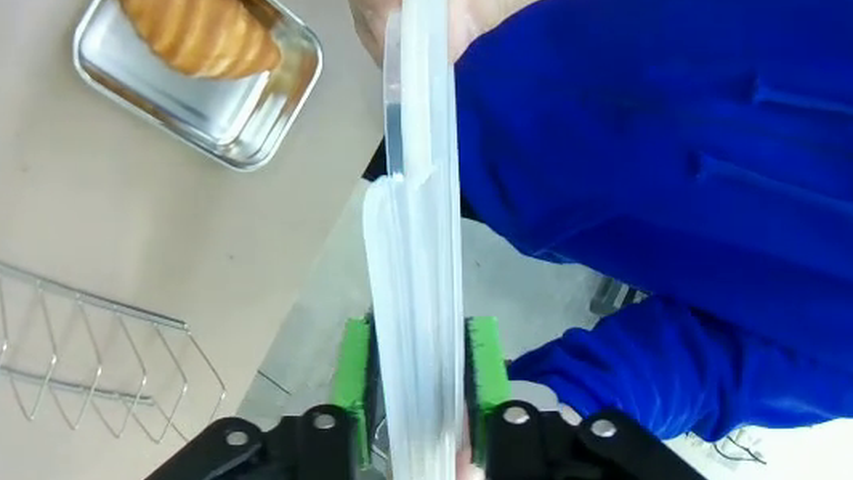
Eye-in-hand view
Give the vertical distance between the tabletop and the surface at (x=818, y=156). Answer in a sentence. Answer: Its height is 40.4 centimetres.
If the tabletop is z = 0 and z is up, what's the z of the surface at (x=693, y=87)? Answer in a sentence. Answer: It's 29.9 centimetres up.
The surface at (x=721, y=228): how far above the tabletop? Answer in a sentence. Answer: Its height is 34.4 centimetres.
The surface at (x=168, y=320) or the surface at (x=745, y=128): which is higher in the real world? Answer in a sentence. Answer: It's the surface at (x=745, y=128).
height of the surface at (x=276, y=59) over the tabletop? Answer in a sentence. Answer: It's 2.6 centimetres up.
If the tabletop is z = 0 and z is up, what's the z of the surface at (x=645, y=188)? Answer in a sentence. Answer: Its height is 27.5 centimetres.
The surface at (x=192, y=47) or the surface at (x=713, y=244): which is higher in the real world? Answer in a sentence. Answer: The surface at (x=713, y=244) is higher.
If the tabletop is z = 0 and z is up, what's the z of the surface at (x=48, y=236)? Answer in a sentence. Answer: Its height is 0.0 centimetres.
